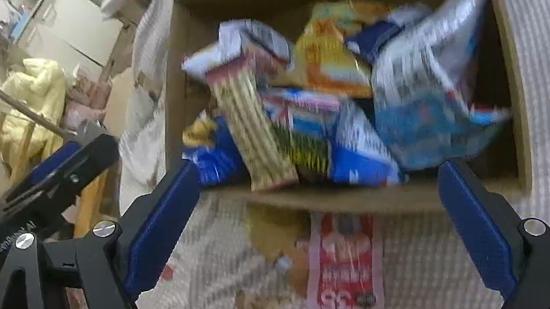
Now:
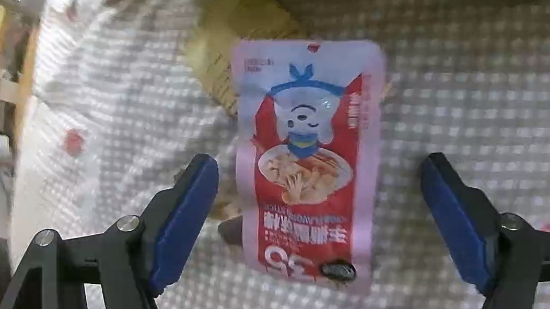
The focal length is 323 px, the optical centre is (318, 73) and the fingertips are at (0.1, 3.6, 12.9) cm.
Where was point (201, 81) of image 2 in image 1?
[250, 241]
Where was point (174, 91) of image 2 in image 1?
[235, 246]
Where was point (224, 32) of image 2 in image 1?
[260, 221]
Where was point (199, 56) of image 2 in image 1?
[247, 230]
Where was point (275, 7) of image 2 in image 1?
[286, 214]
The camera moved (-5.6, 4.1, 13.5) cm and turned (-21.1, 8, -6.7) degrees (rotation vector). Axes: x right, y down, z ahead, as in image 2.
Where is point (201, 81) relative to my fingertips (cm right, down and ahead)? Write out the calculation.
Match in image 1: (250, 241)
Lens distortion: too large to triangulate
Depth by eye: about 15.3 cm
Right of the camera: about -5.8 cm
Down from the camera: about 0.4 cm
Offset = (right, down, depth) - fingertips = (-5.8, 0.4, 15.3) - (0.1, 3.6, 12.9) = (-5.9, -3.2, 2.4) cm
If I closed now, would that point be between the fingertips? no
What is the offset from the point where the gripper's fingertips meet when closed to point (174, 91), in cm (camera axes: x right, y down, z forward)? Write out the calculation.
Match in image 1: (235, 246)
Lens distortion: too large to triangulate
Depth by eye: about 16.2 cm
Right of the camera: about -7.8 cm
Down from the camera: about 0.9 cm
Offset = (right, down, depth) - fingertips = (-7.8, 0.9, 16.2) - (0.1, 3.6, 12.9) = (-7.9, -2.7, 3.3) cm
If I closed now, would that point be between the fingertips? no
